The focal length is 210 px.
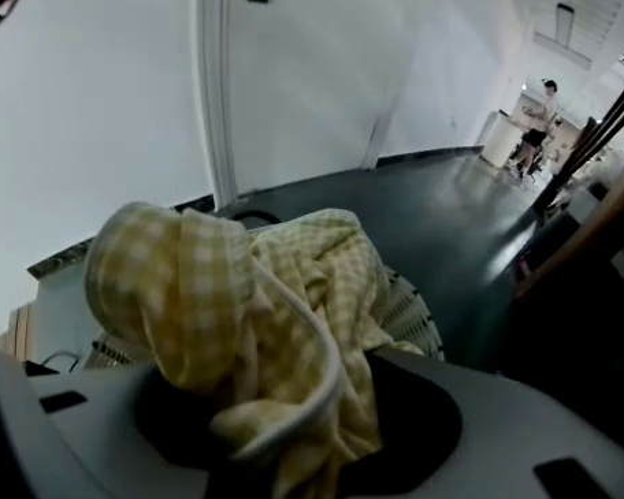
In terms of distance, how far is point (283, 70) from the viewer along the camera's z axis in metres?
0.62

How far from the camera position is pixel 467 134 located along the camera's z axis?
206.8 cm

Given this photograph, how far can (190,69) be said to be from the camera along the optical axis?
0.45m

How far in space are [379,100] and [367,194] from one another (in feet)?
1.81

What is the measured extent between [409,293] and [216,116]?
79.5cm

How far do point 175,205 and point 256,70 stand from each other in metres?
0.62

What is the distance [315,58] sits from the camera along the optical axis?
0.64m

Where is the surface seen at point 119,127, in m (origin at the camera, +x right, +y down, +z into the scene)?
(-0.601, -0.385, 0.433)

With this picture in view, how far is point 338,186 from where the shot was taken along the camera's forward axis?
1148 mm

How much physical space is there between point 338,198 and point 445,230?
665 mm

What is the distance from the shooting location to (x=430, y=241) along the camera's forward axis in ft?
3.32

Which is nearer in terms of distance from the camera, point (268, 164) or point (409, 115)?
point (268, 164)

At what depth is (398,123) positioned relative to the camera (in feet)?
4.01

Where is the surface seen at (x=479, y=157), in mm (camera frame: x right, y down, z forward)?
(2487, -1324, 2434)

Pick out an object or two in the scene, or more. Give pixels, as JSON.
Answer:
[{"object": "cloth", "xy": [260, 338]}]

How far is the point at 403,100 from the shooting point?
1.08 metres

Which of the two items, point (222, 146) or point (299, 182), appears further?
point (299, 182)
